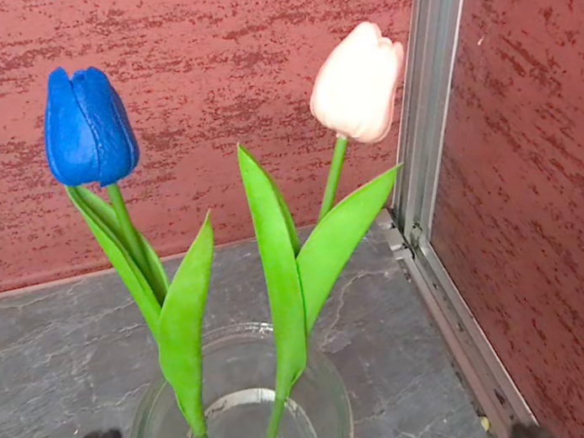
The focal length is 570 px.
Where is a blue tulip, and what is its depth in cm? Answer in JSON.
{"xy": [89, 127], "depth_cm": 21.0}
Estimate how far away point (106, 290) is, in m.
0.521
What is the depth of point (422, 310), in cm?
50.8
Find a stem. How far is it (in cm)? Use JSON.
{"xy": [275, 423], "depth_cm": 25.8}
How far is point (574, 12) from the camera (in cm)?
35.9
